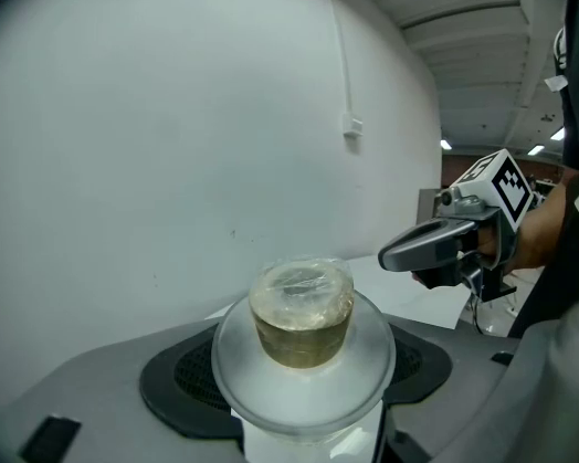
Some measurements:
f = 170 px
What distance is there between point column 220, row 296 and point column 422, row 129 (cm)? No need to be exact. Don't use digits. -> one hundred eighty-seven centimetres
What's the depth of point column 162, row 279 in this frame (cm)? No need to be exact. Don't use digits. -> thirty-eight centimetres
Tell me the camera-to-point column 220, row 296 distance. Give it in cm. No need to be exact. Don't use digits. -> forty-eight centimetres
